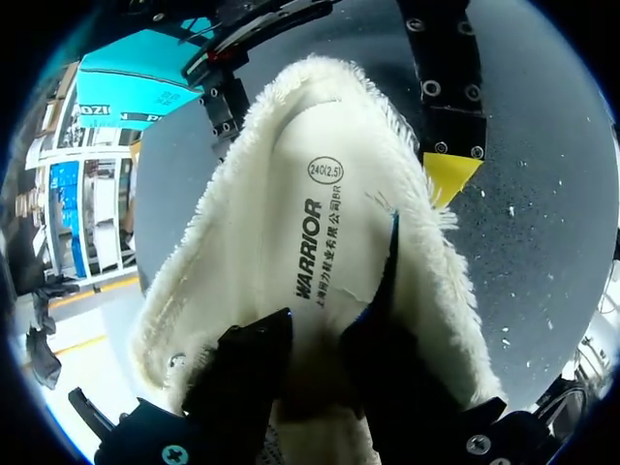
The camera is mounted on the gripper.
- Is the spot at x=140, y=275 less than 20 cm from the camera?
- No.
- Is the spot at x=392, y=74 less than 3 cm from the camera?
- No.
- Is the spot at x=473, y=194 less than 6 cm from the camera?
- No.
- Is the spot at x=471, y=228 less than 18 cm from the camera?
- Yes.
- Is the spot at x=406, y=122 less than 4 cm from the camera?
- No.
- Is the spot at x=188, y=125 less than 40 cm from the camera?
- Yes.
